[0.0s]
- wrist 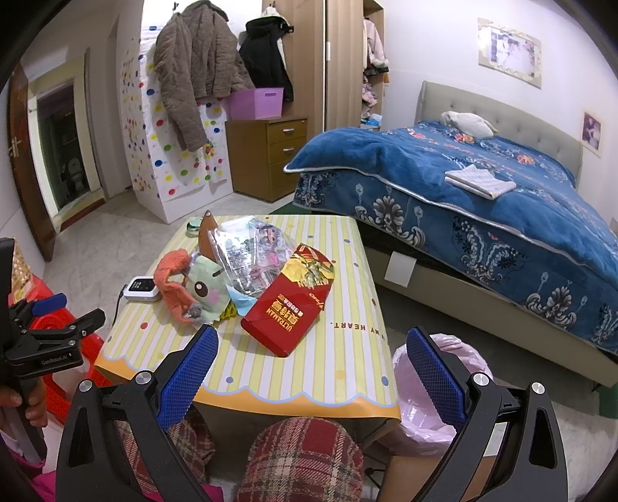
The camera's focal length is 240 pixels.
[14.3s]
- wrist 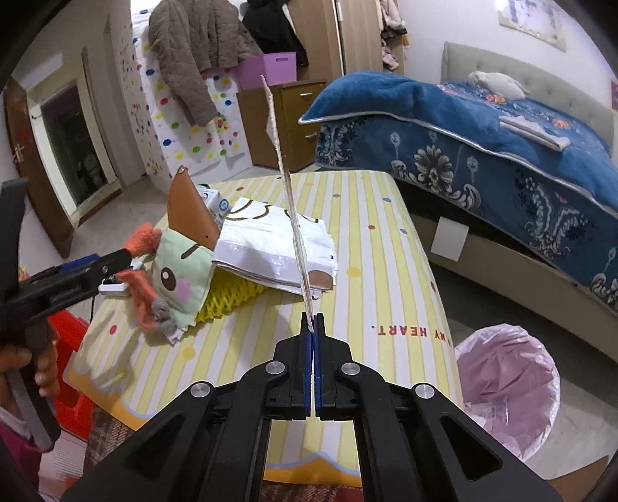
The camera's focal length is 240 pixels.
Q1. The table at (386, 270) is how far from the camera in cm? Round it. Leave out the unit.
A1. 25

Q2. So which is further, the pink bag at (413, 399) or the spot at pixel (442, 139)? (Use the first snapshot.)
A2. spot at pixel (442, 139)

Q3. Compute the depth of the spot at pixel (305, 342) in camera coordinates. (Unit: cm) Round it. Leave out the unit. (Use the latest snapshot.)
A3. 10

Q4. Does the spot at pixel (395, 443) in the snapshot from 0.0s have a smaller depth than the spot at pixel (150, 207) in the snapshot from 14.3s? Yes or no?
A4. yes

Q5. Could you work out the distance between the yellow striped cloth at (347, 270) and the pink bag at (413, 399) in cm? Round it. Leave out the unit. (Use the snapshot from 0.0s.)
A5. 40

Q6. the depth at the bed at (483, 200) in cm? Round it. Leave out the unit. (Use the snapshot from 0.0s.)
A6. 46

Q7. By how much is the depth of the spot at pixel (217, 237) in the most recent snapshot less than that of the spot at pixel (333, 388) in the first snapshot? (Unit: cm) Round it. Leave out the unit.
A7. 5

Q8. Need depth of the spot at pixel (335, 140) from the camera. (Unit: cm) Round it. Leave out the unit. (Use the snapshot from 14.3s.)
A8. 57

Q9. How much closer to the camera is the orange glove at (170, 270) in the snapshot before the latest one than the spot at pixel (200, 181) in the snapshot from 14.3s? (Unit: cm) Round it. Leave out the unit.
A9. 110

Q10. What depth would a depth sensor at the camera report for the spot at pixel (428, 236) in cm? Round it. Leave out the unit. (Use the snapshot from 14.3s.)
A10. 57

